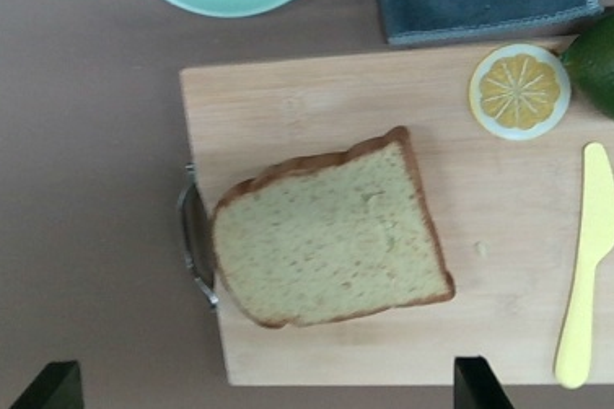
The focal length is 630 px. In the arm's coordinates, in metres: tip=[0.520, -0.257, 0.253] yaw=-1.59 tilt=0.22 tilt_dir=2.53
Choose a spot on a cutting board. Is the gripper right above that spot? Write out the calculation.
Cutting board: at (500, 196)
Going straight down, the gripper lands at: (339, 118)
Error right in the picture ≈ 0.103 m
Error up in the picture ≈ -0.048 m
Picture right, in the arm's axes = (cos(yaw), sin(yaw)) = (cos(-1.59), sin(-1.59)) = (-0.019, -1.000)
Picture up, in the arm's axes = (-sin(yaw), cos(yaw)) = (1.000, -0.019)
Move = error right × picture right + error up × picture up = 0.103 × (-0.019, -1.000) + (-0.048) × (1.000, -0.019) = (-0.050, -0.102) m
Goal = tip + move = (0.520, -0.257) + (-0.050, -0.102) = (0.470, -0.359) m
Distance to move = √((-0.050)² + (-0.102)²) = 0.114 m
Lined up (within 0.02 m)? 0.114 ≥ 0.02, so no
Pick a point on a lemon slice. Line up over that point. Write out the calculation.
Lemon slice: at (520, 90)
Going straight down, the gripper lands at: (339, 118)
Error right in the picture ≈ 0.108 m
Error up in the picture ≈ 0.021 m
Picture right, in the arm's axes = (cos(yaw), sin(yaw)) = (cos(-1.59), sin(-1.59)) = (-0.019, -1.000)
Picture up, in the arm's axes = (-sin(yaw), cos(yaw)) = (1.000, -0.019)
Move = error right × picture right + error up × picture up = 0.108 × (-0.019, -1.000) + 0.021 × (1.000, -0.019) = (0.019, -0.108) m
Goal = tip + move = (0.520, -0.257) + (0.019, -0.108) = (0.539, -0.365) m
Distance to move = √(0.019² + (-0.108)²) = 0.110 m
Lined up to begin with (within 0.02 m)? 0.110 ≥ 0.02, so no
